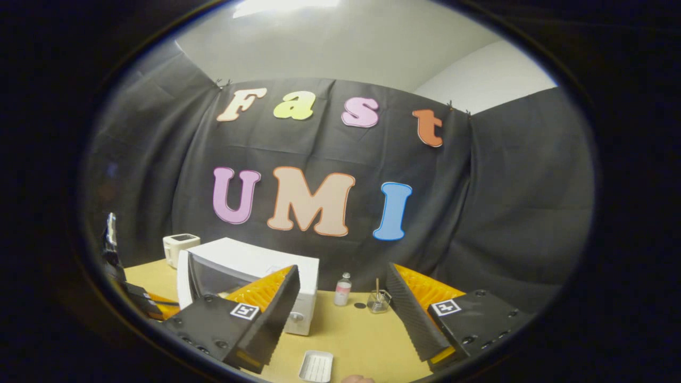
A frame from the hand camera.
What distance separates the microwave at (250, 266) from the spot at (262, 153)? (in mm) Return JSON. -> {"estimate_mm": 573}
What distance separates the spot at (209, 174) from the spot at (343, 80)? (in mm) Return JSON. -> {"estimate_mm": 955}
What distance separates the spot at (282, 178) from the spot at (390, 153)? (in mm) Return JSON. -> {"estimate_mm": 517}
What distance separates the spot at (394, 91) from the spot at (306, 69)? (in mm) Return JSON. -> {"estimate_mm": 1133}
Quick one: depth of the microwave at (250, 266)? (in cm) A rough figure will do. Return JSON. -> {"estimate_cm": 42}
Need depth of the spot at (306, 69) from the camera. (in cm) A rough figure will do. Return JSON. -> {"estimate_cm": 126}
